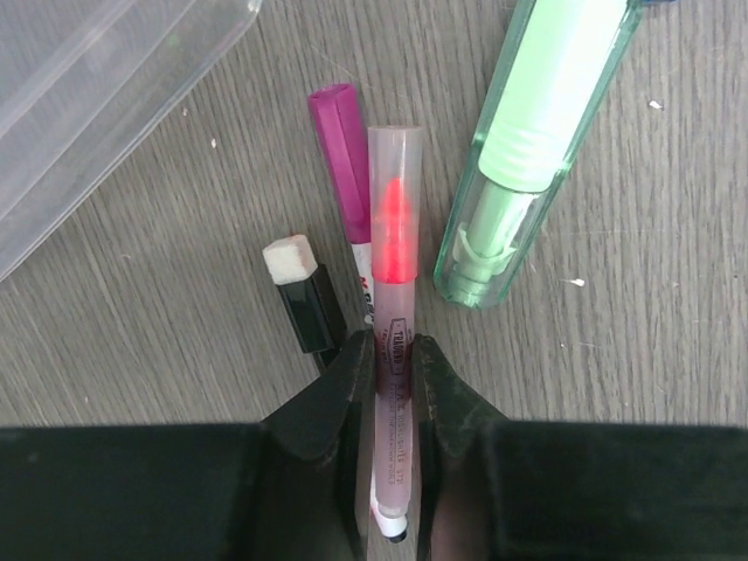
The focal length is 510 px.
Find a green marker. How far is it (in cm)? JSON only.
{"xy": [569, 34], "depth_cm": 11.0}
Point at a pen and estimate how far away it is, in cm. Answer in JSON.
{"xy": [394, 140], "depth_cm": 11.7}
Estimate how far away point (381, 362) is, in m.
0.138
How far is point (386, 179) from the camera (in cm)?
12.0
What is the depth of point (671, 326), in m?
0.143
